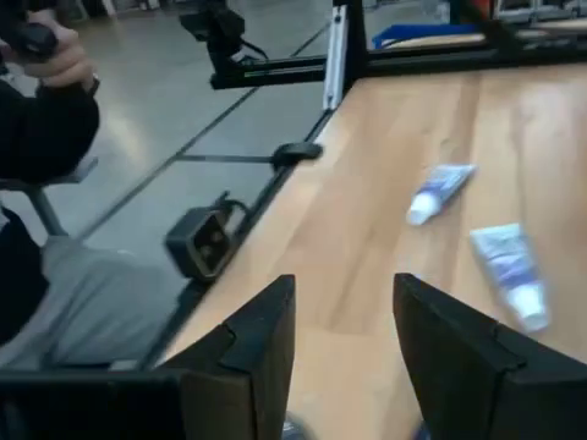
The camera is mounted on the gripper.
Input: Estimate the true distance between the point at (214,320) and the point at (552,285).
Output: 9.2 inches
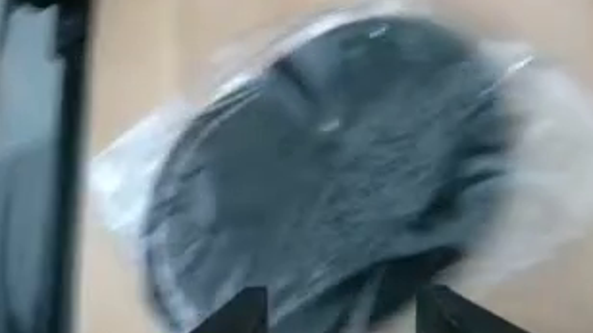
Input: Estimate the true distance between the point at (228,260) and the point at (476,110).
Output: 2.7 inches
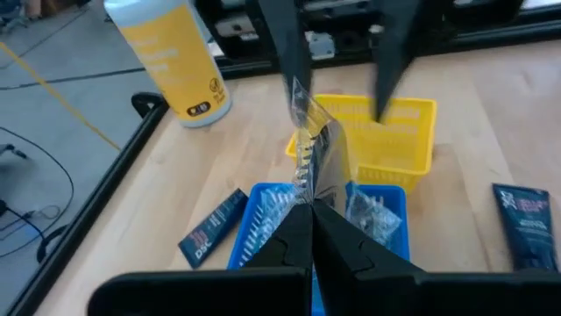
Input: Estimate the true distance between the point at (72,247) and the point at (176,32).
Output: 13.0 inches
